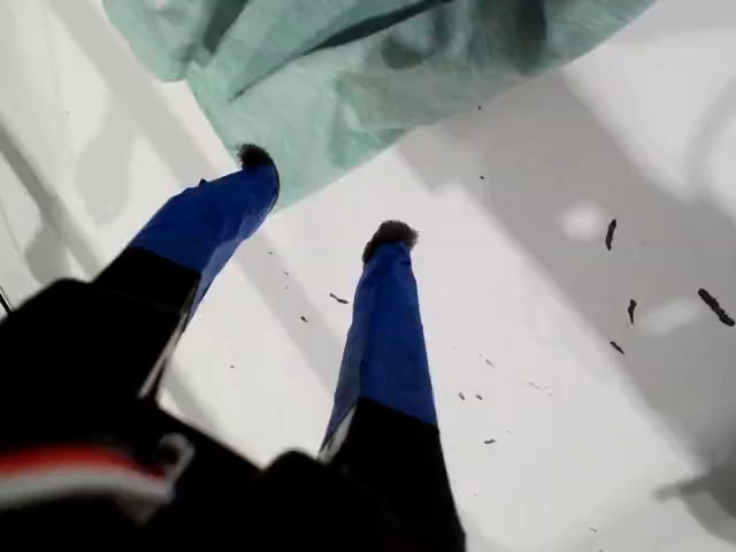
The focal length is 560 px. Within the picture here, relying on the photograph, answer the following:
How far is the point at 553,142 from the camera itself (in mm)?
199

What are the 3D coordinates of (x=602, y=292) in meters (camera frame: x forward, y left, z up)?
(0.213, -0.089, -0.006)

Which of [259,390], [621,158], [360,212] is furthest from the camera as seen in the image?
[259,390]

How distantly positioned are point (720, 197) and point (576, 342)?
0.248 ft

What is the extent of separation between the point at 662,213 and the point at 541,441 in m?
0.12

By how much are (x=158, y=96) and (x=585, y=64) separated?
21.3 centimetres

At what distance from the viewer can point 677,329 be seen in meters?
0.20

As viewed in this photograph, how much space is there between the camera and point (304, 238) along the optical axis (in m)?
0.28

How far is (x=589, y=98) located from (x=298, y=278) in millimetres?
168

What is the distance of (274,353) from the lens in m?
0.34

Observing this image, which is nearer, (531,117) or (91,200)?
(531,117)

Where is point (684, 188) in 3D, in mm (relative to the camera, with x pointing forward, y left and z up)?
(183, -103, 29)

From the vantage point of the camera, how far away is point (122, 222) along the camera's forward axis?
35.9cm

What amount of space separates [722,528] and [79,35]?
386 mm

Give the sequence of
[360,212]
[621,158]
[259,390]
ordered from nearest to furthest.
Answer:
[621,158], [360,212], [259,390]

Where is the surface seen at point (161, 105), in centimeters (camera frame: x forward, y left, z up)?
(29.8, 10.6, 9.0)

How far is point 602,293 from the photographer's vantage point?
0.21m

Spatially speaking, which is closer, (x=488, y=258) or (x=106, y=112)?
(x=488, y=258)

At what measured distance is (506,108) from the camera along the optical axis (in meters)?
0.20

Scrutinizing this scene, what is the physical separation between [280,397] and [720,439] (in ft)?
0.76

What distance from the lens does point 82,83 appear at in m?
0.32

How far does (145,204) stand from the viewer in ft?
1.12

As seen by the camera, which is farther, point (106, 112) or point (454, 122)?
point (106, 112)
